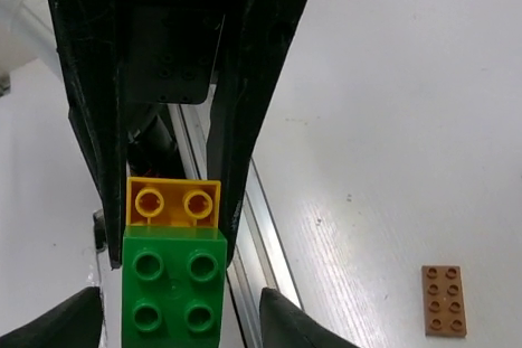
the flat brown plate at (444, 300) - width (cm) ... 3.3
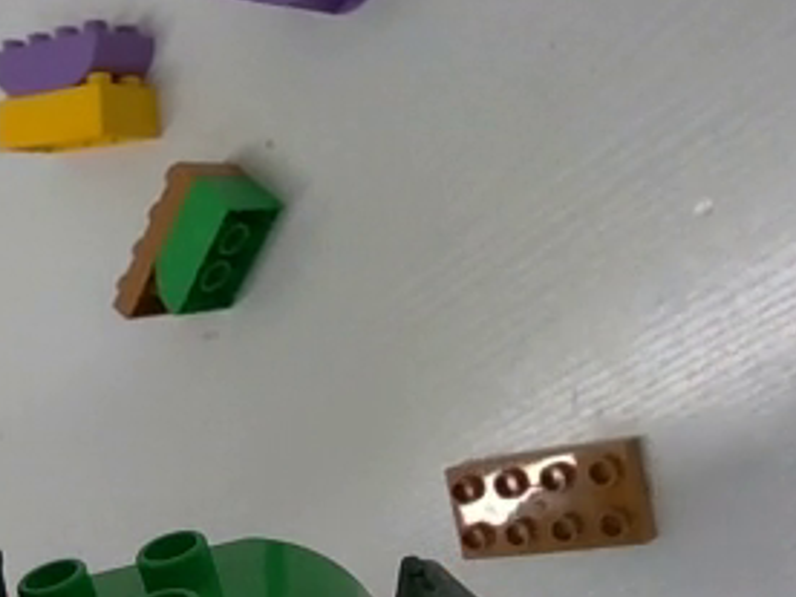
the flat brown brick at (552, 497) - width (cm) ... 3.2
